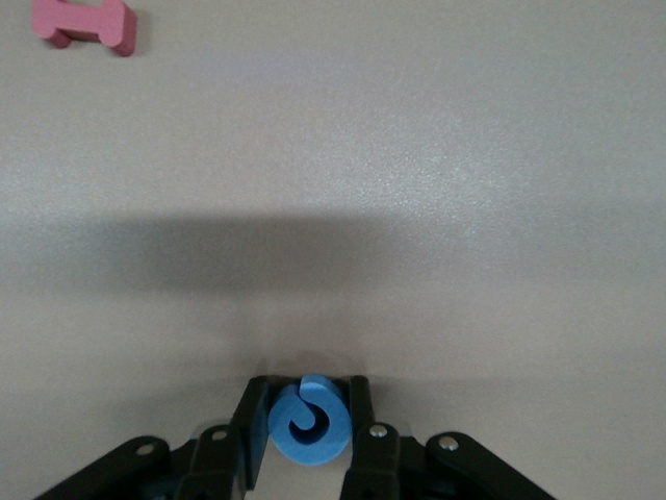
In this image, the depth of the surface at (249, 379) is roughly 15.7 cm.
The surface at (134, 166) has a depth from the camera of 15.2 cm.
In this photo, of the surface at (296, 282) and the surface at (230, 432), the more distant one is the surface at (296, 282).
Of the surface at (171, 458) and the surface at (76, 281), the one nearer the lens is the surface at (171, 458).
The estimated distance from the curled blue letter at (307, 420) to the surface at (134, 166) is 11.6 cm.
